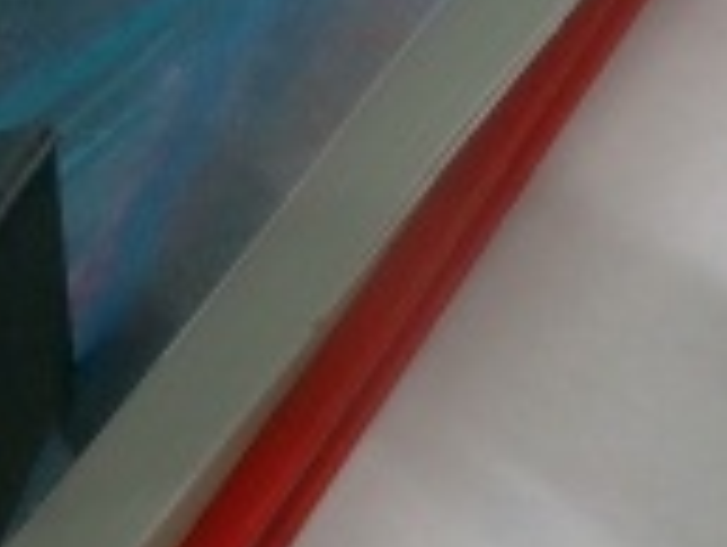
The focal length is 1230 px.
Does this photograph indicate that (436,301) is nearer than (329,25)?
No

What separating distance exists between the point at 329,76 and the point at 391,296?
0.036 meters

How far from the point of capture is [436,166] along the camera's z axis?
0.118m

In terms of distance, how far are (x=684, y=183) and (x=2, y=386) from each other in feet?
0.287

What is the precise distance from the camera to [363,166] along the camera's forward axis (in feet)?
0.366

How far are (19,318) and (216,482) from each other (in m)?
0.054

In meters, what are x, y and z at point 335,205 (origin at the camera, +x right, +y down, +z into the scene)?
(-0.003, -0.006, 0.112)

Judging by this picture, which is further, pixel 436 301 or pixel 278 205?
pixel 436 301

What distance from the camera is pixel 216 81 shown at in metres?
0.111

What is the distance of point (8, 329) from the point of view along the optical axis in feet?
0.264

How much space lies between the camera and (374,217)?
0.365 feet

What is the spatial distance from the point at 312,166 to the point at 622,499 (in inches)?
2.07

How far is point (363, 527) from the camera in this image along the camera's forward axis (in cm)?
14.0

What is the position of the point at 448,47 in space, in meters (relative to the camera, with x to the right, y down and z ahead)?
(0.008, -0.021, 0.110)

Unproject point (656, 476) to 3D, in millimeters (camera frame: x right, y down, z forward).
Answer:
(31, 21, 131)

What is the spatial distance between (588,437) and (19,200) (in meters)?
0.074

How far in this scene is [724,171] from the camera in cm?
14.0

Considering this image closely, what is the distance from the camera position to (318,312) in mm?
103

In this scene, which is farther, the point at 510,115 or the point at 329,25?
the point at 510,115

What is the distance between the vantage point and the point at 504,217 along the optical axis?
14.4 cm

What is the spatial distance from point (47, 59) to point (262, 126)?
0.064 feet
